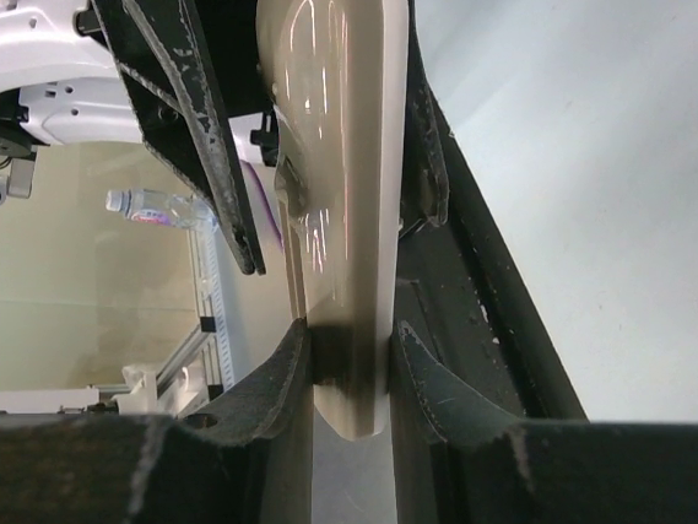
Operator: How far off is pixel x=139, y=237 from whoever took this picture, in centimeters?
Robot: 161.6 cm
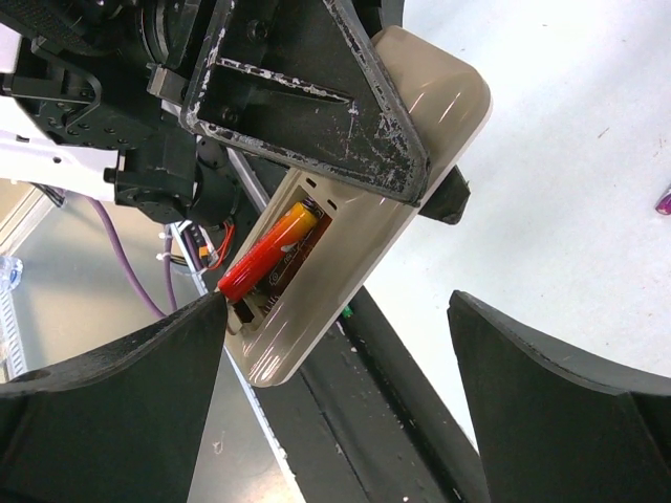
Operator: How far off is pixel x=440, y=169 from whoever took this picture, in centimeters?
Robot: 12.0 cm
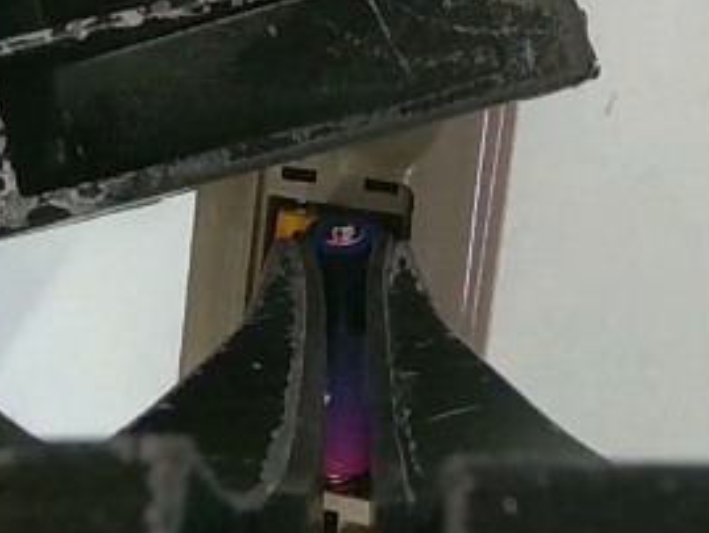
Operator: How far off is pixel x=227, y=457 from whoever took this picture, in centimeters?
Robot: 7.8 cm
